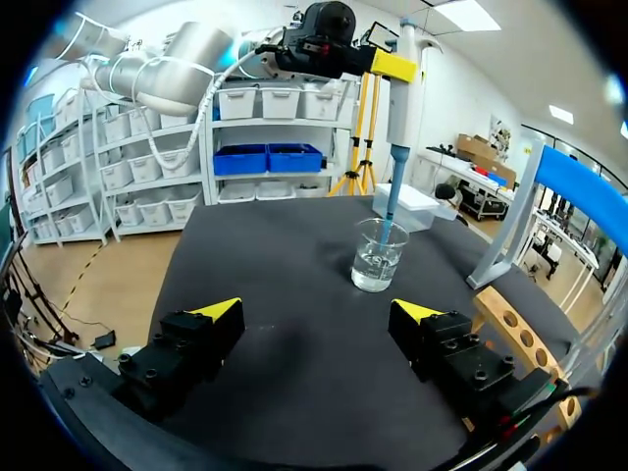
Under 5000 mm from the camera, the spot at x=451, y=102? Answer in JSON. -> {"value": true}
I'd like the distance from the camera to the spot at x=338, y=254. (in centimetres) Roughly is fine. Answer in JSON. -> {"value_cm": 34}
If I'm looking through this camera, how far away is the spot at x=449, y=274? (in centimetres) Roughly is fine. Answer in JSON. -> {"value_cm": 30}
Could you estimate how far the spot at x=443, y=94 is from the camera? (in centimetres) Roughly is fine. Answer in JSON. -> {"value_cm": 208}
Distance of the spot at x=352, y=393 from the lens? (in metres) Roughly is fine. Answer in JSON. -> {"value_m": 0.14}
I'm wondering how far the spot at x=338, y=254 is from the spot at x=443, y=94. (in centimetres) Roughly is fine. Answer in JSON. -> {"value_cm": 314}
